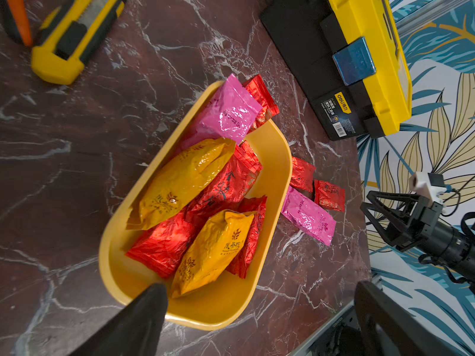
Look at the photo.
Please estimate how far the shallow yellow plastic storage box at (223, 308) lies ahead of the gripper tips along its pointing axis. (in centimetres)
7.1cm.
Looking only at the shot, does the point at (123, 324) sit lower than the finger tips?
Yes.
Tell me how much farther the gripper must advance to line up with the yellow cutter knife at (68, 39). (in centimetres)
15.3cm.
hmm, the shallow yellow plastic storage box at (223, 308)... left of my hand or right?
Left.
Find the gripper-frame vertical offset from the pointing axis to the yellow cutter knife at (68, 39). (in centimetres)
Up by 11.1cm.
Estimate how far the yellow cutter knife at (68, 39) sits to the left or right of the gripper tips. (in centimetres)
Left by 17.4cm.
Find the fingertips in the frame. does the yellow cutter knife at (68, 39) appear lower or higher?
Higher.
